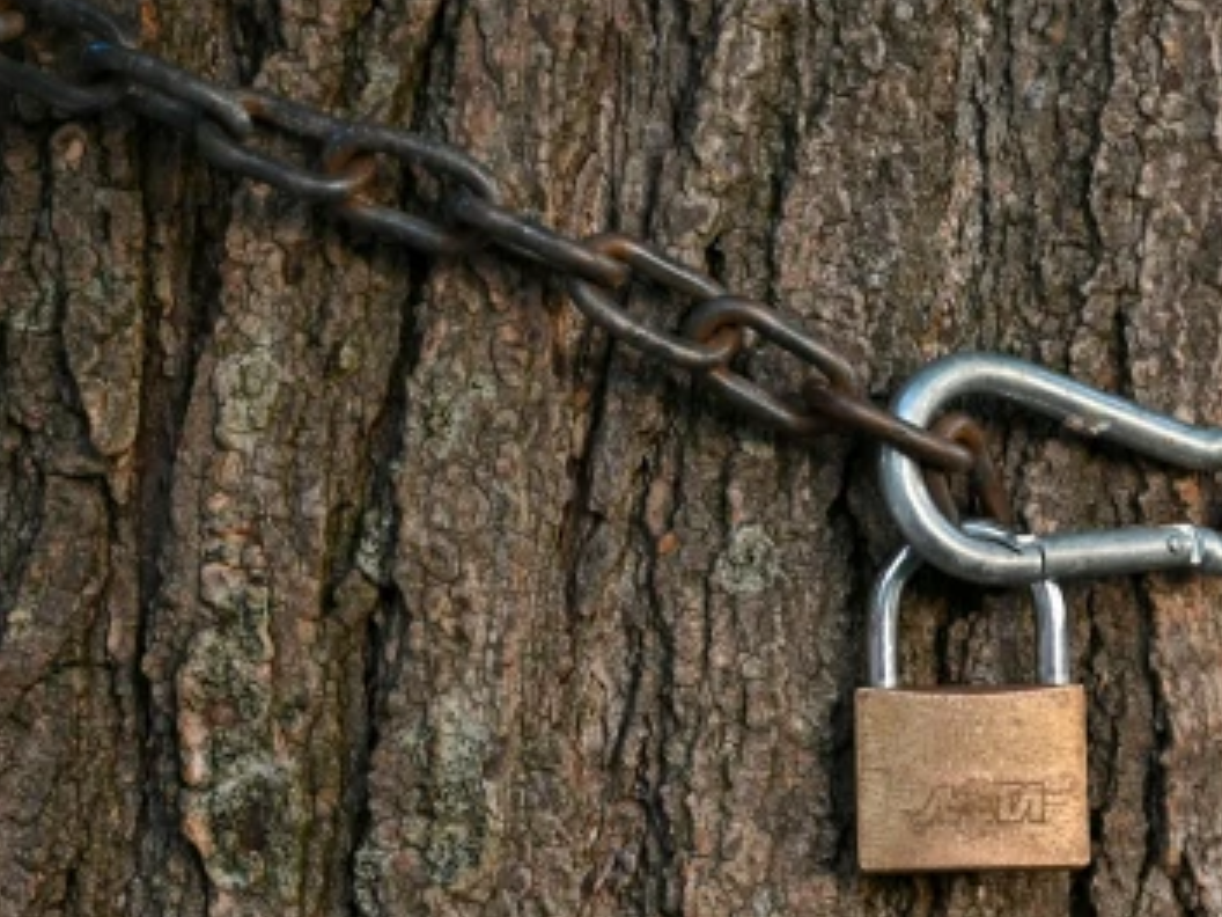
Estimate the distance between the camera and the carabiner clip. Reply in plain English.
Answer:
Its depth is about 27.8 in.
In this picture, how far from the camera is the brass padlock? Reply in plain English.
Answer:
I'd estimate 27.5 in.
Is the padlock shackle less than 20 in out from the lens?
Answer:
no
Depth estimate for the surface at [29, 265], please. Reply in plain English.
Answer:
Maybe 28.1 in.
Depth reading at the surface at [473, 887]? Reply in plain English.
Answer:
27.6 in, roughly.
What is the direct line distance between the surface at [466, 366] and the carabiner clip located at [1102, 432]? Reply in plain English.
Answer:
About 4.7 in apart.
